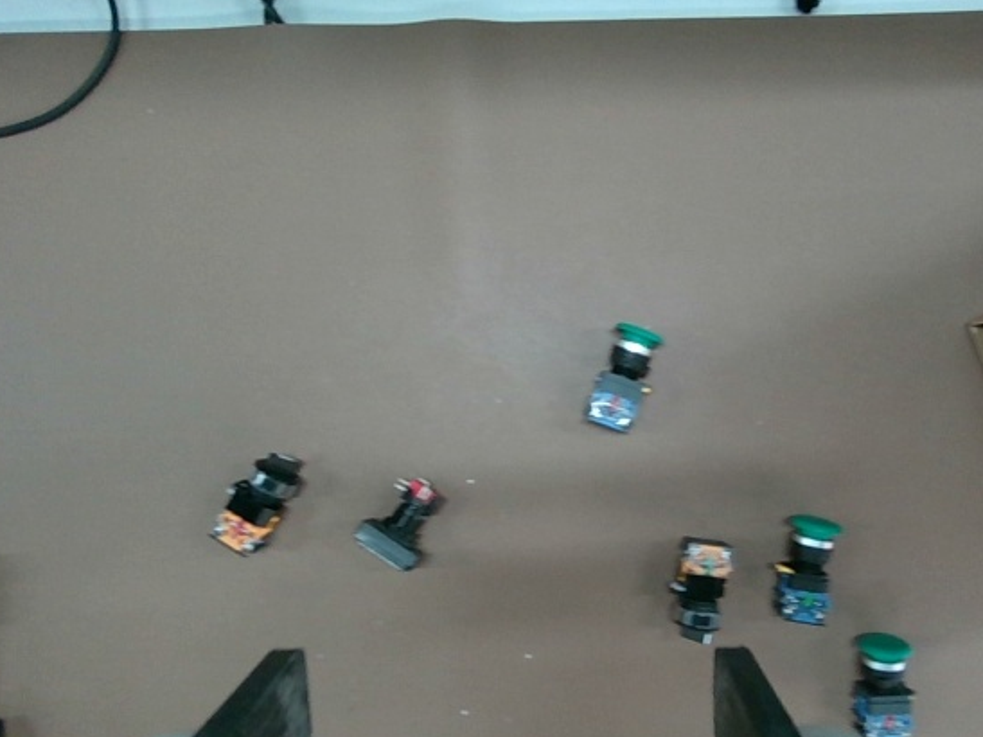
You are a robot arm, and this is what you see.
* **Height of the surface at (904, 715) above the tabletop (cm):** 3.0
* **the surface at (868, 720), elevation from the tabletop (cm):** 2.6
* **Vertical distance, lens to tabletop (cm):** 54.1
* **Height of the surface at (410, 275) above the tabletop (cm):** 0.0
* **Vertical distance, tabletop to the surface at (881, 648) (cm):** 2.2
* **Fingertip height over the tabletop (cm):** 37.9
